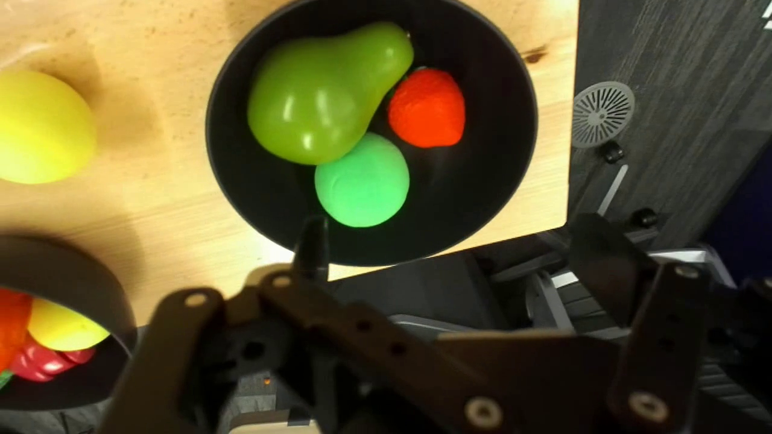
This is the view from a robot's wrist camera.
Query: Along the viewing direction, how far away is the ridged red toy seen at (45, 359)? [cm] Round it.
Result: Depth: 34 centimeters.
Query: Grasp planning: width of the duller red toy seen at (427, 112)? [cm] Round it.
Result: I'd estimate 4 centimeters.
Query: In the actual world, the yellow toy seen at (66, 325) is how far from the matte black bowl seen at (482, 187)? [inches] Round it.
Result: Just about 12 inches.
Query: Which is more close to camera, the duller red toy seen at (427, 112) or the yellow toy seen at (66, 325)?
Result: That's the duller red toy.
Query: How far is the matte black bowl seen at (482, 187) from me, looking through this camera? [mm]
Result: Estimated at 281 millimeters.
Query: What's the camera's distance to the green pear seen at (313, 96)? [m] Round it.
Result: 0.21 meters.
